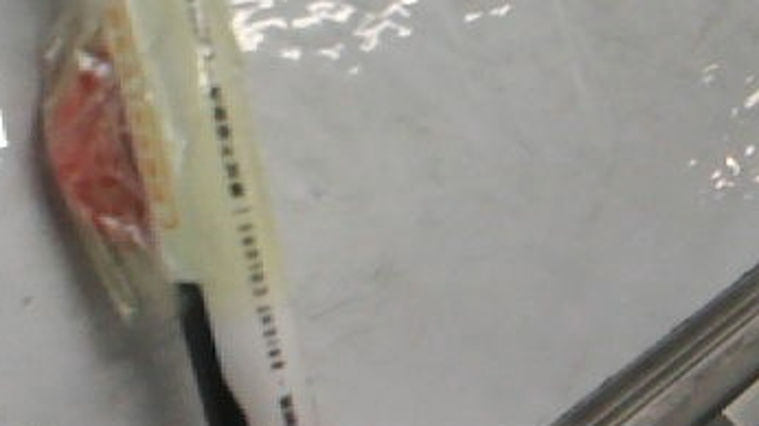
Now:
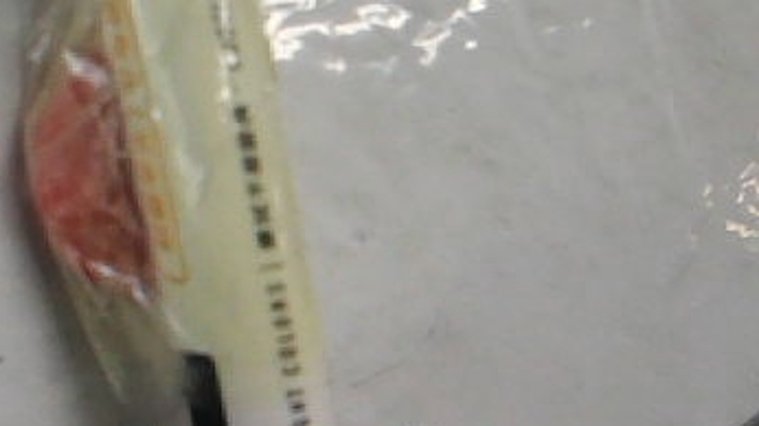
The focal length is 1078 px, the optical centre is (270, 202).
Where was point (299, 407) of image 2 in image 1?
[267, 320]
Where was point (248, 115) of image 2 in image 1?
[221, 93]
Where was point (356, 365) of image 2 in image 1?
[317, 300]
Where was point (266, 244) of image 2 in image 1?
[237, 194]
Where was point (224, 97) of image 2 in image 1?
[202, 82]
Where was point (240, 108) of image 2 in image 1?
[214, 89]
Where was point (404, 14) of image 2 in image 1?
[348, 8]
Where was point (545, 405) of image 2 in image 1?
[477, 331]
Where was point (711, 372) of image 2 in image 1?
[621, 302]
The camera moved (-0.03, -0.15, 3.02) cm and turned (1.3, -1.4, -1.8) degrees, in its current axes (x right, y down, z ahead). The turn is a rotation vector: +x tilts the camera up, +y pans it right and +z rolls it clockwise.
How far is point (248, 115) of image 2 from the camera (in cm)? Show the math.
Same point in image 1: (221, 93)
Lens distortion: small
Corrected for the turn = (221, 93) rotated by (-1.3, 1.4, 1.8) degrees = (250, 117)
Parallax in x = 250 - 248 = 2 px, too small to triangulate
Estimated depth: about 10.4 cm
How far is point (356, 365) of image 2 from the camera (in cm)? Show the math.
Same point in image 1: (317, 300)
Lens distortion: small
Corrected for the turn = (317, 300) rotated by (-1.3, 1.4, 1.8) degrees = (340, 327)
Parallax in y = 327 - 365 = -38 px
Pixels from centre = 327 - 202 = 125 px
Depth = (focal length * move down - pixels from centre * move ahead) / parallax = (1078 * (-0.15) - 125 * 3.02) / (-38) = (-161.7 - 377.5) / (-38) = -539.2 / (-38) = 14.2 cm
